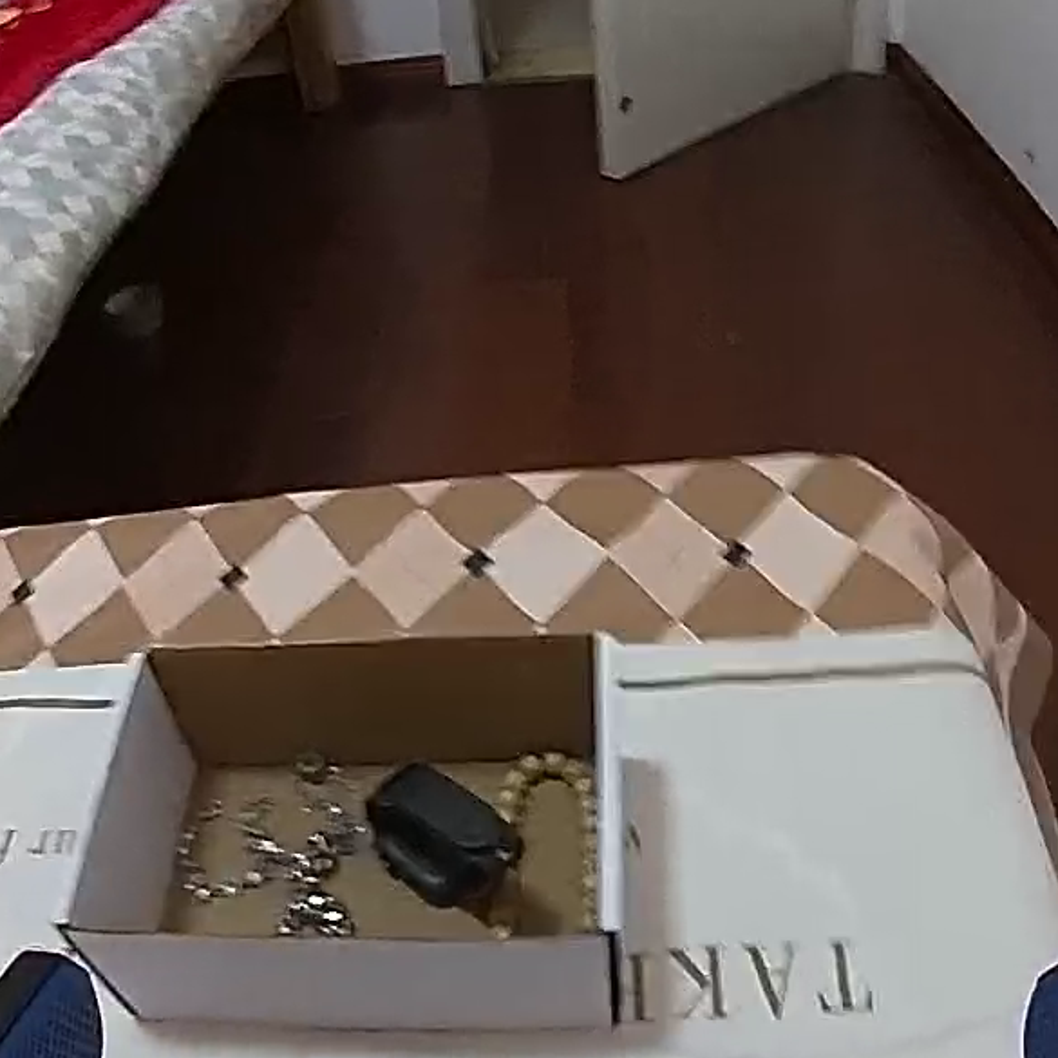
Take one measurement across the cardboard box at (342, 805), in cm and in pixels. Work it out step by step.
Real size ≈ 13.9 cm
Opposite edges: (342, 644), (342, 1028)
Size in the image = 1028 - 644 = 384 px
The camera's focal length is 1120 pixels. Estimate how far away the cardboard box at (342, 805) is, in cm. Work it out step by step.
Distance from the camera = focal length × real size / size in the image = 1120 × 13.9 / 384 = 40.5 cm
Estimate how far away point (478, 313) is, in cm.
152.2
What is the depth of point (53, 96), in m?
1.036
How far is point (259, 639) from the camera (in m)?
0.505
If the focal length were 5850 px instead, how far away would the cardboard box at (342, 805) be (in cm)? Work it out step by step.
Distance from the camera = focal length × real size / size in the image = 5850 × 13.9 / 384 = 211.8 cm
